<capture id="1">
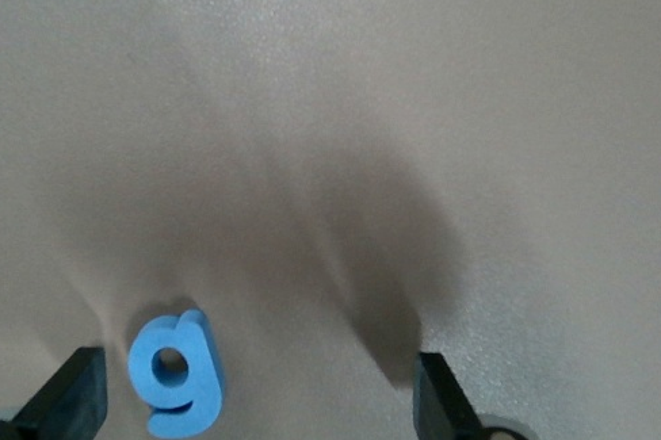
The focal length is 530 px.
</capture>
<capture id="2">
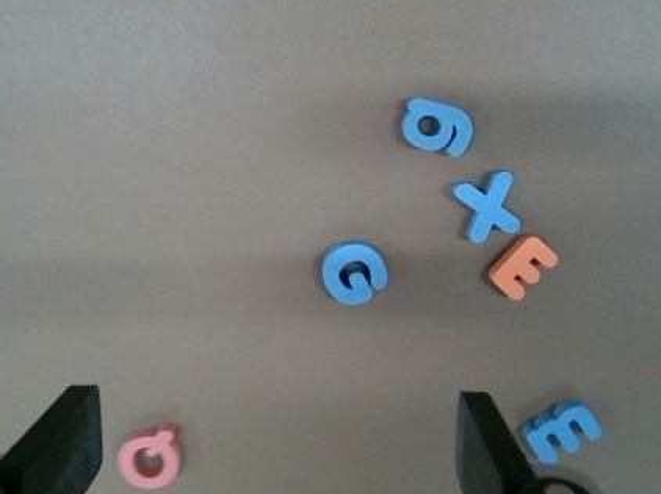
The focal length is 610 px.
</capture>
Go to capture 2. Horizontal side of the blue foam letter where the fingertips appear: left
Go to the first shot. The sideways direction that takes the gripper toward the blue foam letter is left.
